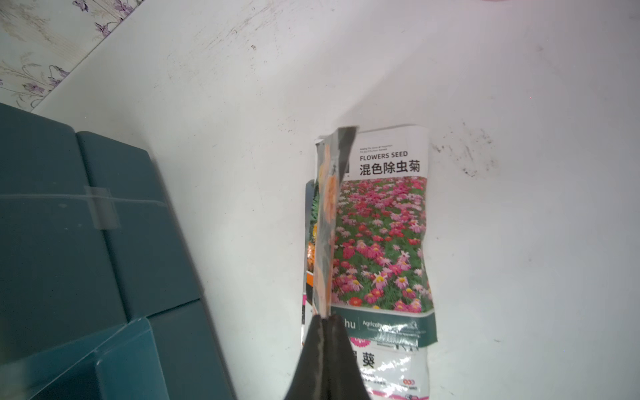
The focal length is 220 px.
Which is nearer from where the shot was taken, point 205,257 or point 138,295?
point 138,295

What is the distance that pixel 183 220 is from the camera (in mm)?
277

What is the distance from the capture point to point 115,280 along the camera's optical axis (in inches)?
7.52

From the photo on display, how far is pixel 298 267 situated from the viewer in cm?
22.6

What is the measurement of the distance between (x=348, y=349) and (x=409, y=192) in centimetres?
14.6

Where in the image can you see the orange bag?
(327,221)

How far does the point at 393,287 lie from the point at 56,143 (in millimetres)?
325

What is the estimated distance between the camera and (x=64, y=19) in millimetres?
384

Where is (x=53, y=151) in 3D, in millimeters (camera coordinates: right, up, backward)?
(-239, 40, -201)

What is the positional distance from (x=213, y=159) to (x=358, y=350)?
0.249 meters

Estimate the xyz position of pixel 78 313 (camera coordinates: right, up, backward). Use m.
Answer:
(-0.174, -0.077, -0.161)

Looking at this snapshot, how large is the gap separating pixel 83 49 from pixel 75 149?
0.362 m

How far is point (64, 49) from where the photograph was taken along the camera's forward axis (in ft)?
1.352

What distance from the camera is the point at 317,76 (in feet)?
0.806

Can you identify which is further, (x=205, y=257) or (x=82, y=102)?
(x=82, y=102)

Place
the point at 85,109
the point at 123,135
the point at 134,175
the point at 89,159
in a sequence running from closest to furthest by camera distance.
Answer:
1. the point at 89,159
2. the point at 134,175
3. the point at 123,135
4. the point at 85,109

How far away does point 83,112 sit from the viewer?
0.371 metres

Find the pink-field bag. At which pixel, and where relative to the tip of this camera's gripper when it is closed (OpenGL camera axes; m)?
(381, 243), offset (0.052, 0.016, -0.097)

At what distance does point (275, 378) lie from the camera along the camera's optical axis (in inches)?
8.67
